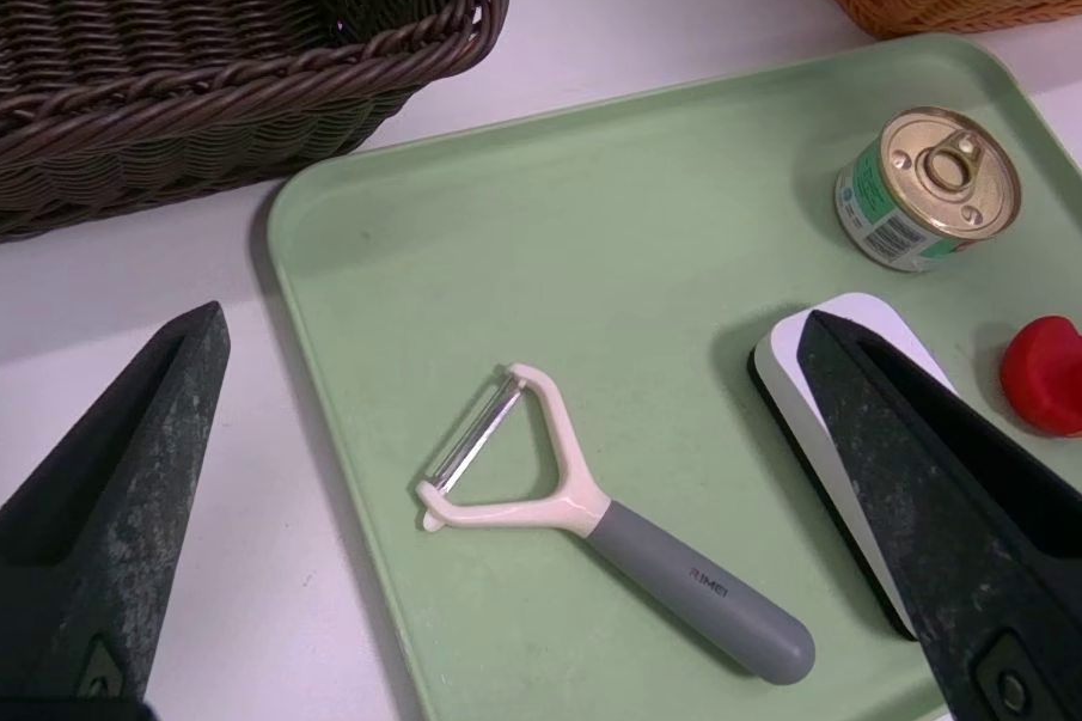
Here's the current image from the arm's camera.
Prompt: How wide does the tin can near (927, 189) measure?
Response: 73 mm

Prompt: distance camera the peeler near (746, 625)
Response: 254 mm

